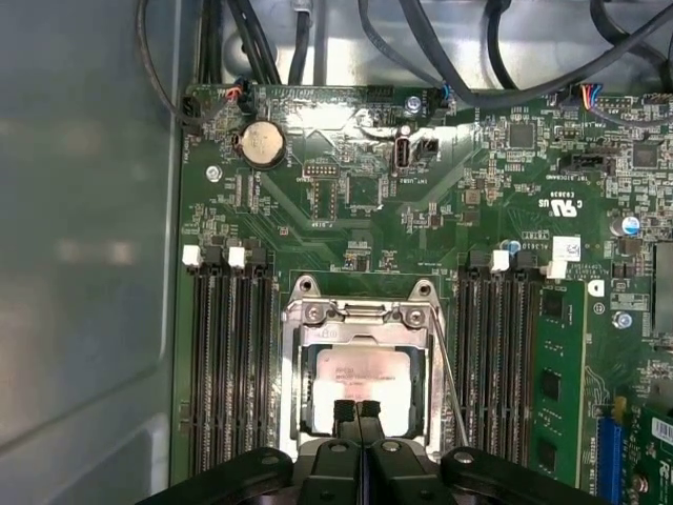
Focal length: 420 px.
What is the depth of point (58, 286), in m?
0.12
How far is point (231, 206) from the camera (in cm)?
20.0
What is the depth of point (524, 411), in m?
0.19
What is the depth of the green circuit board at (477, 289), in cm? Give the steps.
Real size: about 22.5 cm
Endpoints: (178, 281), (656, 294)
Size in pixels = sqrt((656 - 178)^2 + (294 - 281)^2) = 478 px
Depth = focal length * real size / size in pixels = 420 * 22.5 / 478 = 19.8 cm
